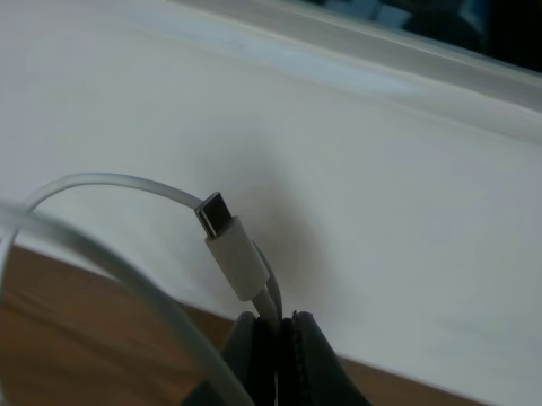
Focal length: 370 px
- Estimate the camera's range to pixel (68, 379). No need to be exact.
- Around 41 cm.
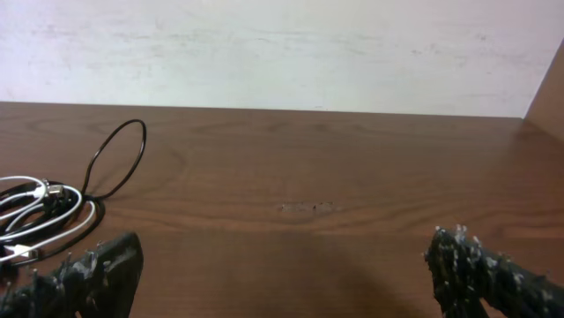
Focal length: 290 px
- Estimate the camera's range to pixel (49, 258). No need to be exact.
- Around 28 cm.
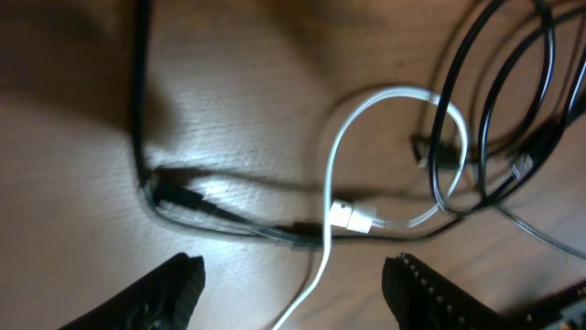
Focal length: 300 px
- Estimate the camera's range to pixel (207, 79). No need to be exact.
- Around 11 cm.
